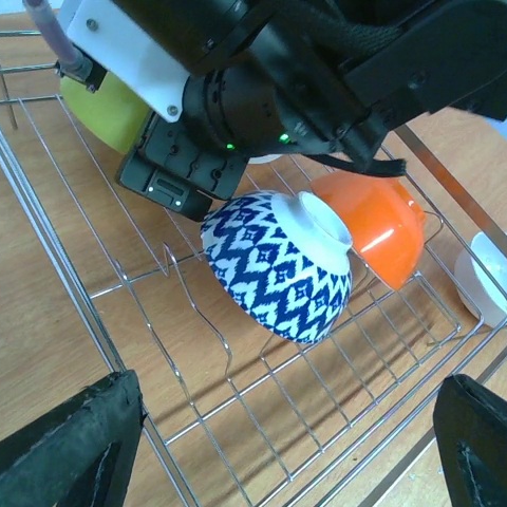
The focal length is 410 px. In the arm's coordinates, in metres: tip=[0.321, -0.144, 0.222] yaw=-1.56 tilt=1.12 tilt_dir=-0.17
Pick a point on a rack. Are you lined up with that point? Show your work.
Rack: pixel (315, 407)
Where the gripper would land if lowered vertically: (168, 491)
Offset right in the picture: about 0.102 m
Offset up in the picture: about 0.062 m
Picture right, in the arm's axes = (cos(yaw), sin(yaw)) = (cos(-1.56), sin(-1.56)) = (0.011, -1.000)
Picture up, in the arm's axes = (-sin(yaw), cos(yaw)) = (1.000, 0.011)
Move = offset right * picture right + offset up * picture up = 0.102 * (0.011, -1.000) + 0.062 * (1.000, 0.011) = (0.063, -0.101) m
Target = tip + move = (0.321, -0.144) + (0.063, -0.101) = (0.384, -0.245) m
Length of the move = sqrt(0.063^2 + (-0.101)^2) = 0.119 m
Lined up (within 0.02 m)? 0.119 >= 0.02, so no
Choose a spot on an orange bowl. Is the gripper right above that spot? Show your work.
Orange bowl: pixel (383, 217)
Where the gripper would land if lowered vertically: (168, 491)
Offset right in the picture: about 0.113 m
Offset up in the picture: about 0.173 m
Picture right, in the arm's axes = (cos(yaw), sin(yaw)) = (cos(-1.56), sin(-1.56)) = (0.011, -1.000)
Picture up, in the arm's axes = (-sin(yaw), cos(yaw)) = (1.000, 0.011)
Move = offset right * picture right + offset up * picture up = 0.113 * (0.011, -1.000) + 0.173 * (1.000, 0.011) = (0.174, -0.111) m
Target = tip + move = (0.321, -0.144) + (0.174, -0.111) = (0.495, -0.255) m
Length of the move = sqrt(0.174^2 + (-0.111)^2) = 0.206 m
Lined up (within 0.02 m)? 0.206 >= 0.02, so no
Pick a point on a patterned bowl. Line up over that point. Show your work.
Patterned bowl: pixel (275, 247)
Where the gripper would land if lowered vertically: (168, 491)
Offset right in the picture: about 0.024 m
Offset up in the picture: about 0.111 m
Picture right, in the arm's axes = (cos(yaw), sin(yaw)) = (cos(-1.56), sin(-1.56)) = (0.011, -1.000)
Picture up, in the arm's axes = (-sin(yaw), cos(yaw)) = (1.000, 0.011)
Move = offset right * picture right + offset up * picture up = 0.024 * (0.011, -1.000) + 0.111 * (1.000, 0.011) = (0.111, -0.023) m
Target = tip + move = (0.321, -0.144) + (0.111, -0.023) = (0.432, -0.167) m
Length of the move = sqrt(0.111^2 + (-0.023)^2) = 0.113 m
Already lined up (within 0.02 m)? 0.113 >= 0.02, so no
